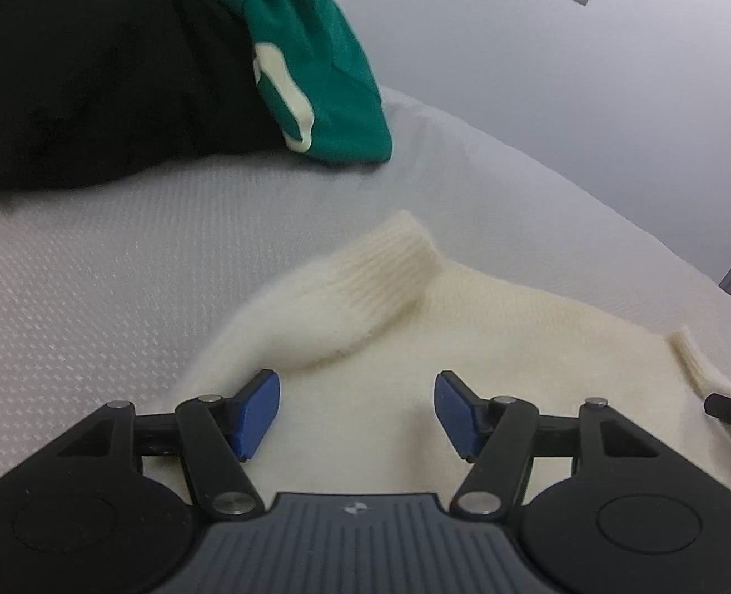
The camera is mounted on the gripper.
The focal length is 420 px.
Which is the far one, the point at [429, 171] or the point at [119, 161]?
point at [429, 171]
More than 0.08 metres between the camera and the point at [14, 275]? Yes or no?
Yes.
what is distance of the point at [33, 262] to the camera
(in metres)
0.195
Range to the point at [550, 201], in metres?
0.568
Is the point at [214, 145] nearer to the camera than the point at [144, 214], or the other way round?
point at [144, 214]
How far apart are the point at [119, 161] and the point at [214, 145] in real space, point to point, in metres?
0.090
